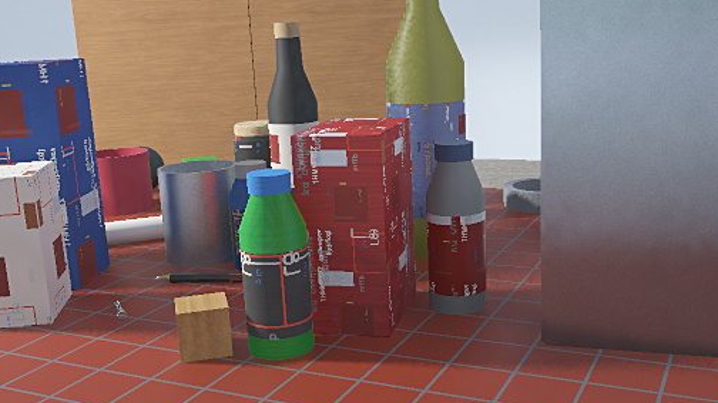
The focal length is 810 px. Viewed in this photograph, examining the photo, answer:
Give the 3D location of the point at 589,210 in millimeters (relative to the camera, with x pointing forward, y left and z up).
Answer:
(535, -152, -6)

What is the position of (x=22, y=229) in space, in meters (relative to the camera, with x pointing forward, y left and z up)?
(0.643, 0.265, -0.023)

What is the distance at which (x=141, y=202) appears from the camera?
106.2 centimetres

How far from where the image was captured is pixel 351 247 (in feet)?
1.921

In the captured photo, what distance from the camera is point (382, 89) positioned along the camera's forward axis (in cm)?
192.5

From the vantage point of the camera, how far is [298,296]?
1.844ft

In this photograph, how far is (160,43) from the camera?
1.818 m

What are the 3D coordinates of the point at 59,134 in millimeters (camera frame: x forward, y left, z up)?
(716, 263, 59)

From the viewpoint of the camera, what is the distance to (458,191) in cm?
61.3

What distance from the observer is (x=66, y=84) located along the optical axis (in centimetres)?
73.5

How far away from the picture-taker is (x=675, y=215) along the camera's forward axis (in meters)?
0.518

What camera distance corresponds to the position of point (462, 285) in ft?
2.056
